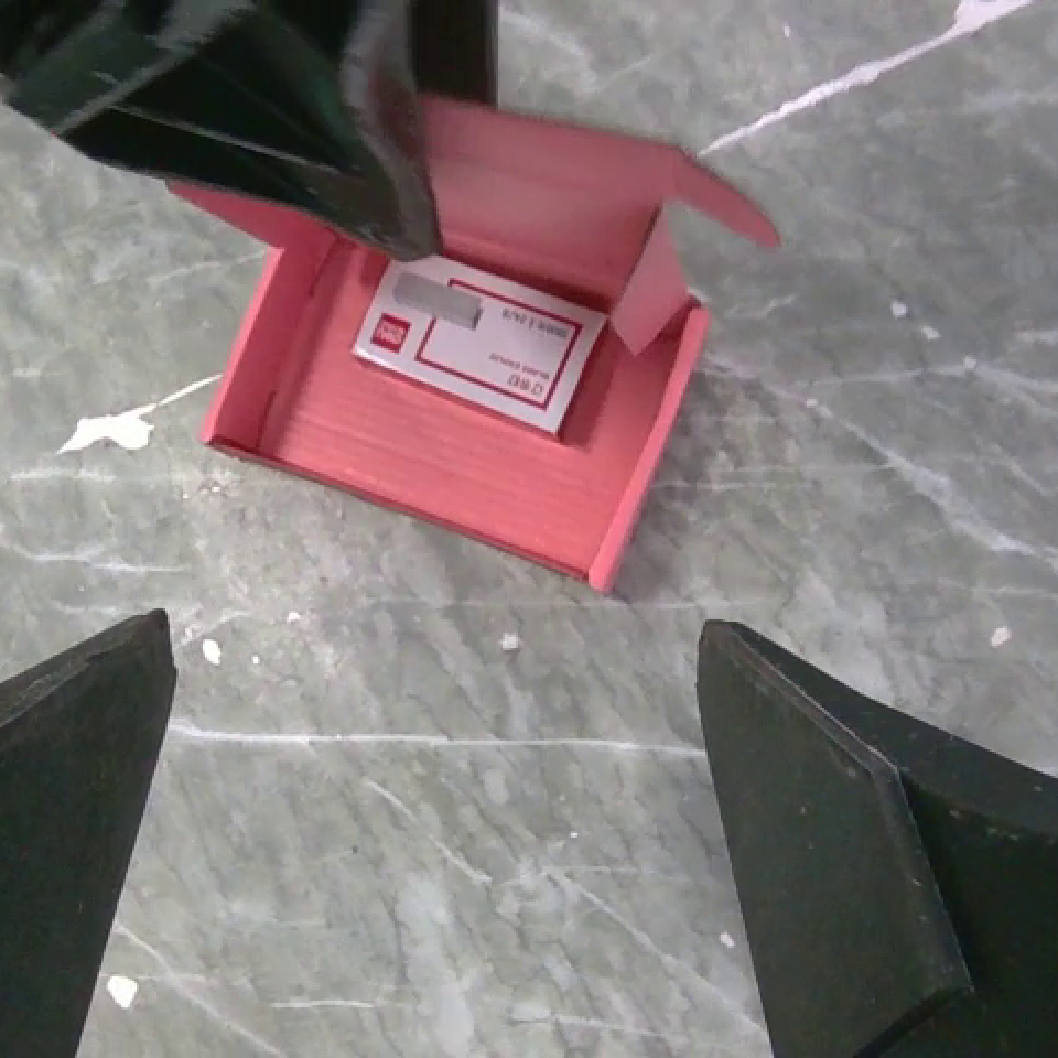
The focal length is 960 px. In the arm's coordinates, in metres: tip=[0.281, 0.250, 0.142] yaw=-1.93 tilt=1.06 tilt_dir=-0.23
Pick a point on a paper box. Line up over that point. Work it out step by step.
Paper box: pixel (549, 490)
Spot straight below the gripper: (558, 666)
Error right in the picture ≈ -0.002 m
Error up in the picture ≈ 0.051 m
Picture right, in the arm's axes = (cos(yaw), sin(yaw)) = (cos(-1.93), sin(-1.93)) = (-0.352, -0.936)
Picture up, in the arm's axes = (-sin(yaw), cos(yaw)) = (0.936, -0.352)
Move = error right × picture right + error up × picture up = -0.002 × (-0.352, -0.936) + 0.051 × (0.936, -0.352) = (0.048, -0.016) m
New position = tip + move = (0.281, 0.250) + (0.048, -0.016) = (0.329, 0.234) m
Length of the move = √(0.048² + (-0.016)²) = 0.051 m
Lined up before moving (within 0.02 m)? 0.051 ≥ 0.02, so no
